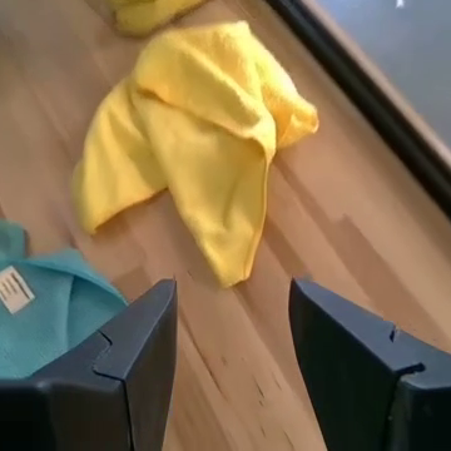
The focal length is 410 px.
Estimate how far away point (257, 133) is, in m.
0.32
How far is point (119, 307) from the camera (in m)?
0.31
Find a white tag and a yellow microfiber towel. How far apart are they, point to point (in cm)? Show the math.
White tag: at (10, 287), depth ≈ 30.0 cm
Yellow microfiber towel: at (194, 123), depth ≈ 34.6 cm
Difference across the image ≈ 19.0 cm
Depth difference = 34.6 - 30.0 = 4.6 cm
Straight-line distance = sqrt(difference across the image^2 + depth difference^2) = sqrt(19.0^2 + 4.6^2) = 19.5 cm
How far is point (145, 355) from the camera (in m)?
0.07
